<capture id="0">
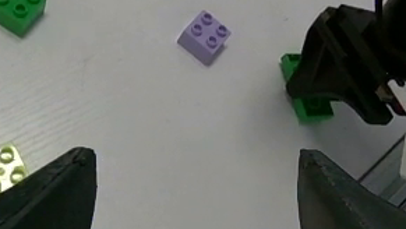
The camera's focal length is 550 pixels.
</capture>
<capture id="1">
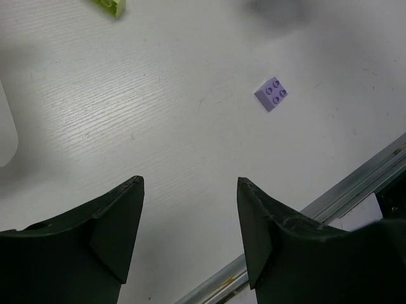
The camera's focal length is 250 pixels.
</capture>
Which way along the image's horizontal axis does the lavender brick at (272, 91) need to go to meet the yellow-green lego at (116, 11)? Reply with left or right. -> left
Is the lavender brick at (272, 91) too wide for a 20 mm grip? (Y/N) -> Y
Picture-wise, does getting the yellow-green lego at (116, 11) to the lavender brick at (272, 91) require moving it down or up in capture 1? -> down
